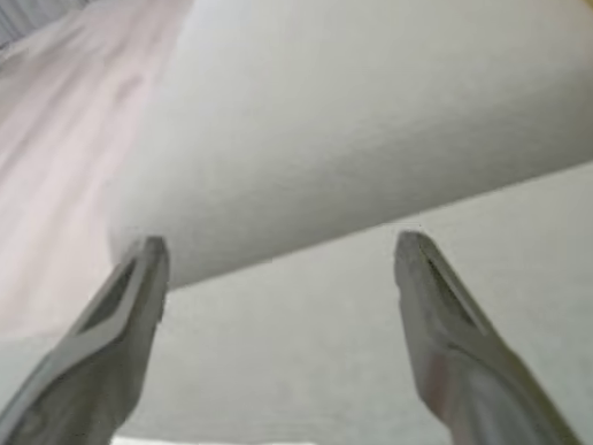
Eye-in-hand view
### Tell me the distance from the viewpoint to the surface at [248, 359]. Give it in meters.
Somewhere near 0.324 m.

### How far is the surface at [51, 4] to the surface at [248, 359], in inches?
157.6 in or so.

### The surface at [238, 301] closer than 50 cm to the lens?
yes

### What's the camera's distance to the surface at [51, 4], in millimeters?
3656 mm, roughly.

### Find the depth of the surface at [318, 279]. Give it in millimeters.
That's 358 mm.

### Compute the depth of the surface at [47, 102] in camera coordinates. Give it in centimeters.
The camera is 229.9 cm from the surface at [47, 102].

